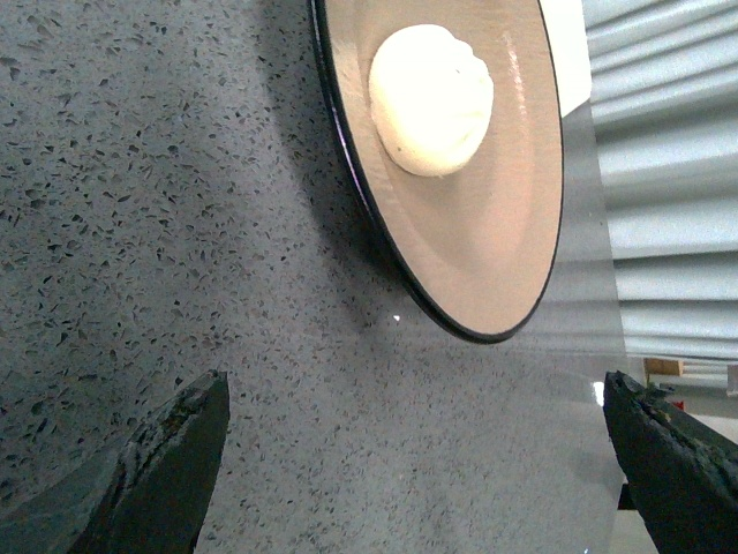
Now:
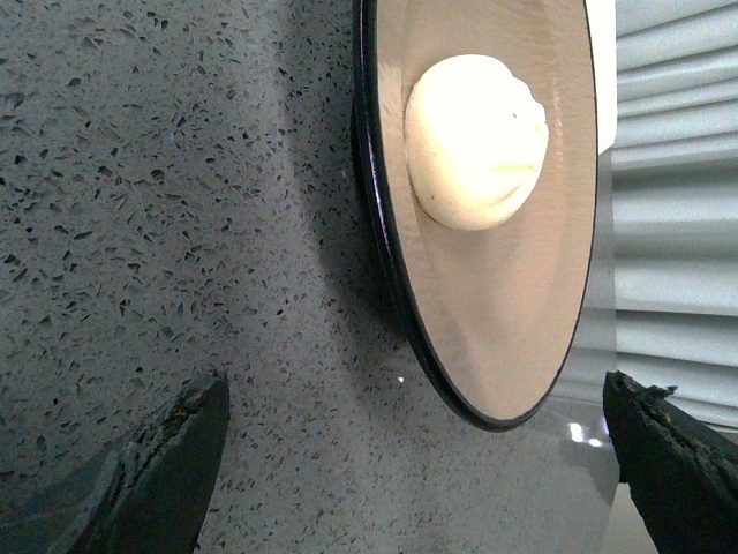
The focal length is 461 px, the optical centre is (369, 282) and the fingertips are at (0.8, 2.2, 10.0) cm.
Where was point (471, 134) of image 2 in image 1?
[422, 91]
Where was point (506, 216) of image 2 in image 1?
[466, 159]
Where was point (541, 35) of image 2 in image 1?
[490, 1]
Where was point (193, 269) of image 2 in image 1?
[208, 224]
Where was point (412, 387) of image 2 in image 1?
[408, 324]
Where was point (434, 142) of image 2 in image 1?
[392, 102]
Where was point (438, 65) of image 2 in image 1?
[391, 37]
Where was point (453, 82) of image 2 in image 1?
[404, 50]
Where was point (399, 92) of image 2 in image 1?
[356, 63]
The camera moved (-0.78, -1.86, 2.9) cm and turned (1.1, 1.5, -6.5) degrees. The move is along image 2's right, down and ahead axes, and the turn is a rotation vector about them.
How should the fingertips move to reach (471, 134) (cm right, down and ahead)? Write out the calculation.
Same point in image 1: (422, 91)
Lens distortion: small
Corrected for the turn = (422, 91) rotated by (-1.1, -1.5, 6.5) degrees = (430, 108)
Shift in x = 430 - 471 = -41 px
Pixels from centre = 430 - 369 = 61 px
Depth = (focal length * move right - pixels from centre * move ahead) / shift = (461 * (-0.78) - 61 * 2.9) / (-41) = (-359.58 - 176.9) / (-41) = -536.48 / (-41) = 13.1 cm
Right of the camera = (x - centre x) * depth / focal length = (471 - 369) * 13.1 / 461 = 2.9 cm
Down from the camera = (y - centre y) * depth / focal length = (134 - 282) * 13.1 / 461 = -4.2 cm
Offset = (right, down, depth) - fingertips = (2.9, -4.2, 13.1) - (0.8, 2.2, 10.0) = (2.1, -6.4, 3.1) cm
If I closed now, would that point be between the fingertips? no
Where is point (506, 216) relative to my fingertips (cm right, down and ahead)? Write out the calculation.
Same point in image 1: (466, 159)
Lens distortion: small
Corrected for the turn = (466, 159) rotated by (-1.1, -1.5, 6.5) degrees = (466, 180)
Shift in x = 466 - 506 = -40 px
Pixels from centre = 466 - 369 = 97 px
Depth = (focal length * move right - pixels from centre * move ahead) / shift = (461 * (-0.78) - 97 * 2.9) / (-40) = (-359.58 - 281.3) / (-40) = -640.88 / (-40) = 16.0 cm
Right of the camera = (x - centre x) * depth / focal length = (506 - 369) * 16.0 / 461 = 4.8 cm
Down from the camera = (y - centre y) * depth / focal length = (216 - 282) * 16.0 / 461 = -2.3 cm
Offset = (right, down, depth) - fingertips = (4.8, -2.3, 16.0) - (0.8, 2.2, 10.0) = (4.0, -4.5, 6.0) cm
If I closed now, would that point be between the fingertips? no
